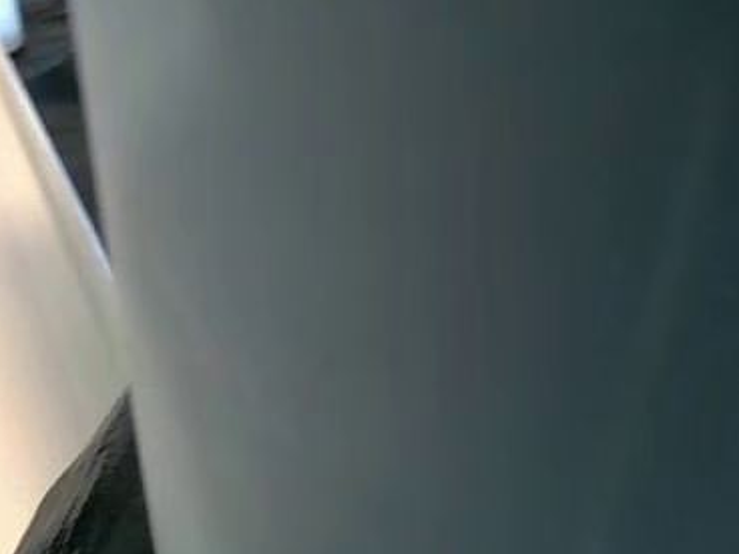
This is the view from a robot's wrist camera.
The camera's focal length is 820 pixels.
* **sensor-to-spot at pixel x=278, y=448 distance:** 6.3 centimetres.
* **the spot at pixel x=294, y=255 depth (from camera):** 5.4 centimetres.
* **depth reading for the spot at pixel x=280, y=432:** 6.3 centimetres.
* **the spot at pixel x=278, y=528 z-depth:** 6.5 centimetres.
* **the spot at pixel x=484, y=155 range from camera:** 5.0 centimetres.
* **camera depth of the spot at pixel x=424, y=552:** 6.1 centimetres.
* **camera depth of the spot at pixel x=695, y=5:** 4.5 centimetres.
